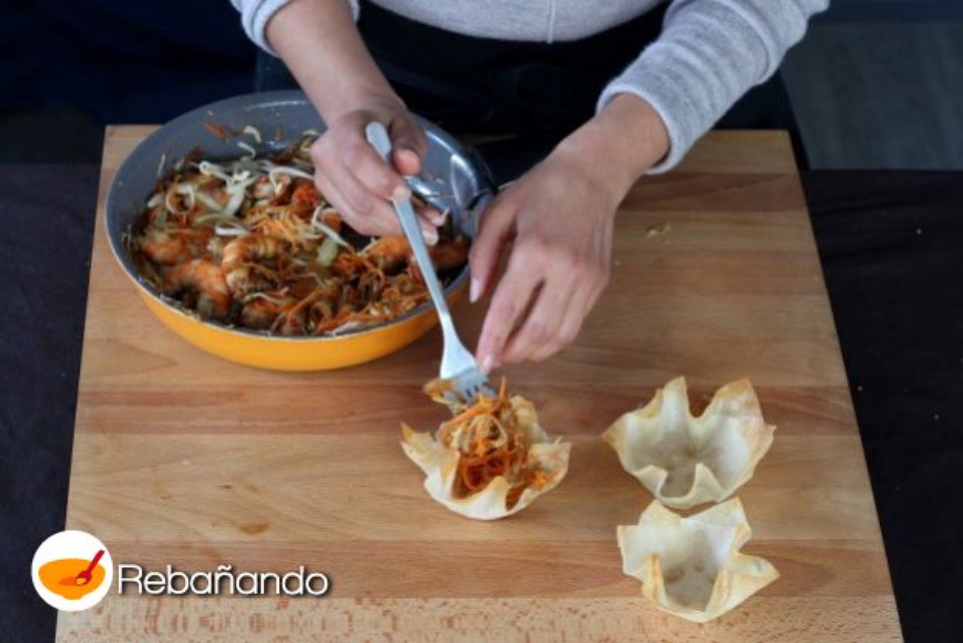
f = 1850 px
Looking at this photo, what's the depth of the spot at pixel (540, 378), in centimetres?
110.7 centimetres.
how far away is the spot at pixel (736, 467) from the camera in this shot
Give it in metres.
1.051 metres.
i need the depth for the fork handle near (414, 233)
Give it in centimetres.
102.6 centimetres.
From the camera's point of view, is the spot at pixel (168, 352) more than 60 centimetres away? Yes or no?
Yes.
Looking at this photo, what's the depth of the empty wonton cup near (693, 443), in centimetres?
107.3 centimetres.
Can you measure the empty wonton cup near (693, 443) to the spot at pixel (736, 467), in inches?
1.3 inches.
